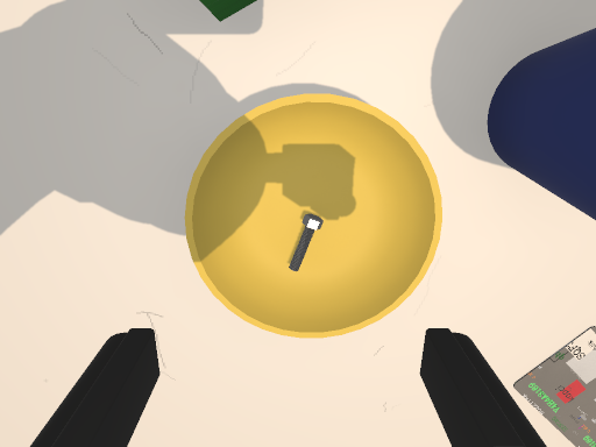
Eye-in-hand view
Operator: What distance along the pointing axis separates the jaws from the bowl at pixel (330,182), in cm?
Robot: 8.8
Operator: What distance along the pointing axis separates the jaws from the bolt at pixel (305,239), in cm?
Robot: 8.2
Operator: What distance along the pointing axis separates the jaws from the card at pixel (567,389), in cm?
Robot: 9.0
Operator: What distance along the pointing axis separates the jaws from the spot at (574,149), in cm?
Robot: 2.6
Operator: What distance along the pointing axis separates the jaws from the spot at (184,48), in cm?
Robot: 9.3
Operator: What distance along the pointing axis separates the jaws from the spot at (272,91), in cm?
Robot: 9.3
